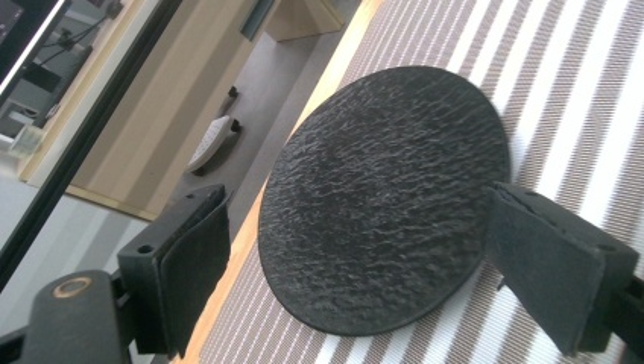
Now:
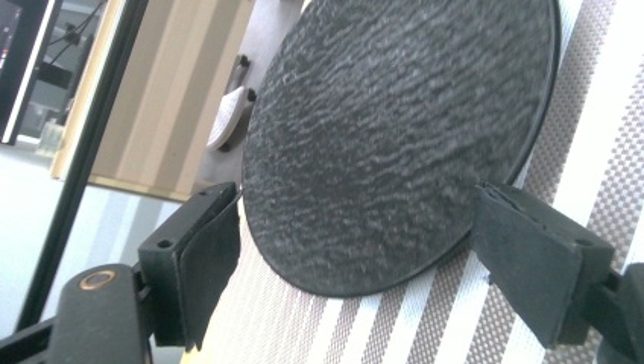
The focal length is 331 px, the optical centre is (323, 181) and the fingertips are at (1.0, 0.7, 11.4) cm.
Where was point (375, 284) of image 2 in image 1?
[375, 328]
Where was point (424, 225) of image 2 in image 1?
[413, 288]
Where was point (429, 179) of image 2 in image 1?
[419, 255]
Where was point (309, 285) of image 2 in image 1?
[318, 324]
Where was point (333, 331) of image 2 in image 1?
[329, 363]
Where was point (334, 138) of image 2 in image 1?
[344, 207]
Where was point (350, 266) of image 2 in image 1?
[353, 312]
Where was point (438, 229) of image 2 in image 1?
[423, 293]
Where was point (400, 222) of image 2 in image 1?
[395, 283]
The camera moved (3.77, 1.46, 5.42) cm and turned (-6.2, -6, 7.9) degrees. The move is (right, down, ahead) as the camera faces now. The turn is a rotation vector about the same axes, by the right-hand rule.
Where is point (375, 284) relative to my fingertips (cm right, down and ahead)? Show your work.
Same point in image 1: (375, 328)
Lens distortion: small
Without the rotation = (375, 328) rotated by (6.2, 6, -7.9) degrees = (426, 279)
Shift in x = 426 - 375 = 51 px
Pixels from centre = 426 - 323 = 103 px
Depth = (focal length * move right - pixels from centre * move ahead) / shift = (331 * 3.77 - 103 * 5.42) / 51 = (1247.87 - 558.26) / 51 = 689.61 / 51 = 13.5 cm
Right of the camera = (x - centre x) * depth / focal length = (375 - 323) * 13.5 / 331 = 2.1 cm
Down from the camera = (y - centre y) * depth / focal length = (284 - 181) * 13.5 / 331 = 4.2 cm
Offset = (right, down, depth) - fingertips = (2.1, 4.2, 13.5) - (1.0, 0.7, 11.4) = (1.1, 3.5, 2.1) cm
Between the fingers? no
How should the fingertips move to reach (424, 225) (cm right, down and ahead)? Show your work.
Same point in image 1: (413, 288)
Lens distortion: small
Without the rotation = (413, 288) rotated by (6.2, 6, -7.9) degrees = (460, 237)
Shift in x = 460 - 424 = 36 px
Pixels from centre = 460 - 323 = 137 px
Depth = (focal length * move right - pixels from centre * move ahead) / shift = (331 * 3.77 - 137 * 5.42) / 36 = (1247.87 - 742.54) / 36 = 505.33 / 36 = 14.0 cm
Right of the camera = (x - centre x) * depth / focal length = (424 - 323) * 14.0 / 331 = 4.3 cm
Down from the camera = (y - centre y) * depth / focal length = (225 - 181) * 14.0 / 331 = 1.9 cm
Offset = (right, down, depth) - fingertips = (4.3, 1.9, 14.0) - (1.0, 0.7, 11.4) = (3.3, 1.2, 2.6) cm
Between the fingers? no
